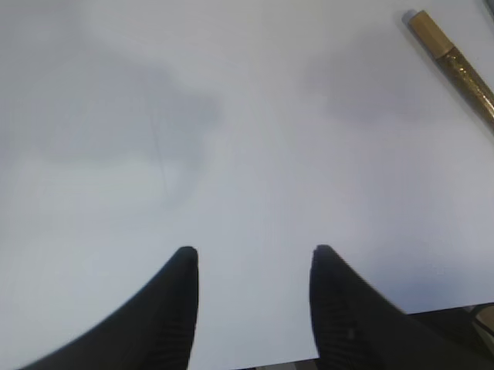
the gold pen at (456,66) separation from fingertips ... 8.2 inches
